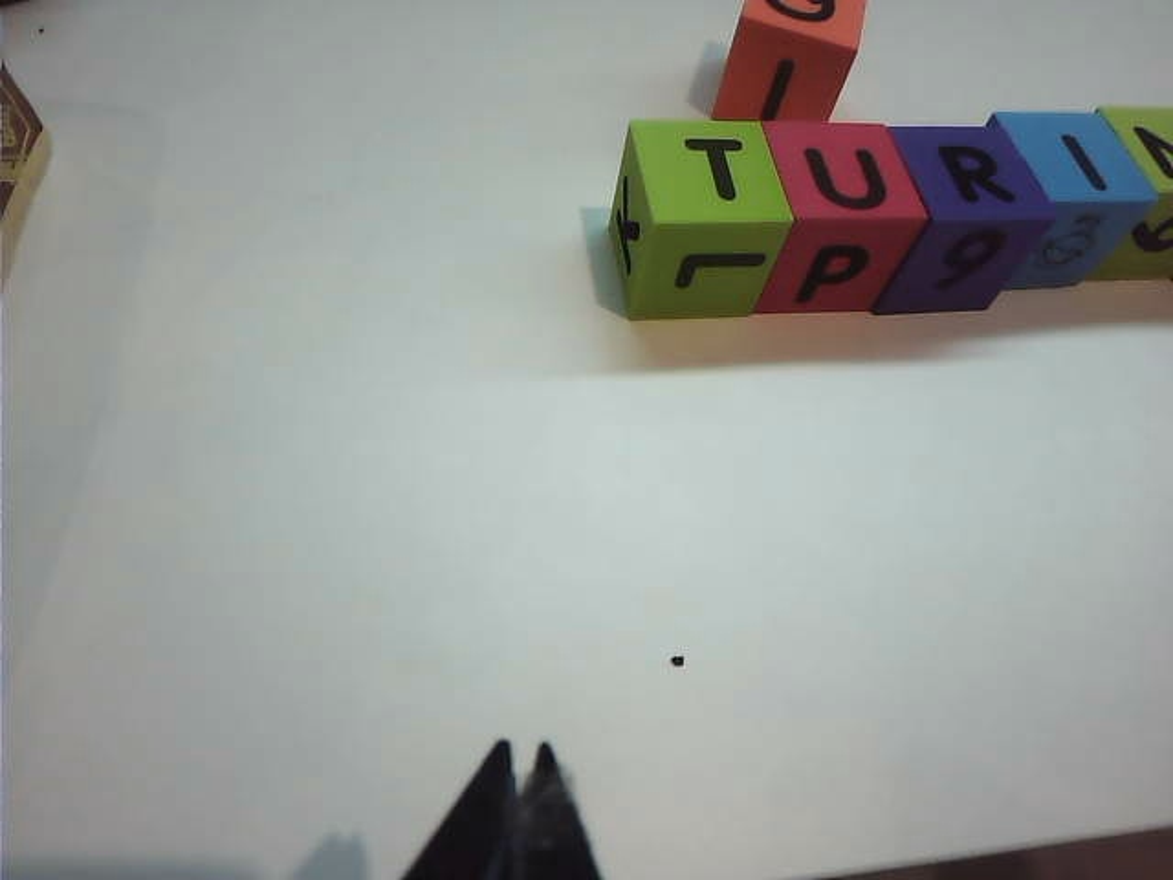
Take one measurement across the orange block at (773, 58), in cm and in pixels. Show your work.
Real span ≈ 5.2 cm
Opposite edges: (727, 58), (852, 60)
Span in the image = √((852 − 727)² + (60 − 58)²) = 125 px
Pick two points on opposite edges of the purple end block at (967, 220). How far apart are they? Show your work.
Real span ≈ 6.9 cm
Opposite edges: (959, 310), (977, 127)
Span in the image = √((977 − 959)² + (310 − 127)²) = 184 px
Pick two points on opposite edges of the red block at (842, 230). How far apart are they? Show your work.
Real span ≈ 6.9 cm
Opposite edges: (842, 123), (842, 310)
Span in the image = 310 − 123 = 187 px
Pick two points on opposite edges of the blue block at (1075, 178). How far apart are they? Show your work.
Real span ≈ 6.5 cm
Opposite edges: (1067, 113), (1087, 273)
Span in the image = √((1087 − 1067)² + (273 − 113)²) = 161 px
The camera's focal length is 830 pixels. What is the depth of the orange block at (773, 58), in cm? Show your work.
Distance from the camera = focal length × real span / span in the image = 830 × 5.2 / 125 = 34.5 cm
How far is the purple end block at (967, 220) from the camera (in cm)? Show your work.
Distance from the camera = focal length × real span / span in the image = 830 × 6.9 / 184 = 31.1 cm
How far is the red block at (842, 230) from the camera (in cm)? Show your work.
Distance from the camera = focal length × real span / span in the image = 830 × 6.9 / 187 = 30.6 cm
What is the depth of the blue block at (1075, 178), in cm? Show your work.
Distance from the camera = focal length × real span / span in the image = 830 × 6.5 / 161 = 33.5 cm
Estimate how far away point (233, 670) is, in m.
0.23
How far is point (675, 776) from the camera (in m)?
0.23
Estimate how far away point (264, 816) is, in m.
0.21
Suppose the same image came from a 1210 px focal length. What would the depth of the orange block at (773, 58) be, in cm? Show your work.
Distance from the camera = focal length × real span / span in the image = 1210 × 5.2 / 125 = 50.3 cm
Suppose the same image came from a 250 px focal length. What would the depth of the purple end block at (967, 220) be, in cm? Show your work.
Distance from the camera = focal length × real span / span in the image = 250 × 6.9 / 184 = 9.4 cm
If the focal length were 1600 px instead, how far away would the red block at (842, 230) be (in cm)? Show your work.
Distance from the camera = focal length × real span / span in the image = 1600 × 6.9 / 187 = 59.0 cm
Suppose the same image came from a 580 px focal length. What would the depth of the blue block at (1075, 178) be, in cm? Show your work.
Distance from the camera = focal length × real span / span in the image = 580 × 6.5 / 161 = 23.4 cm
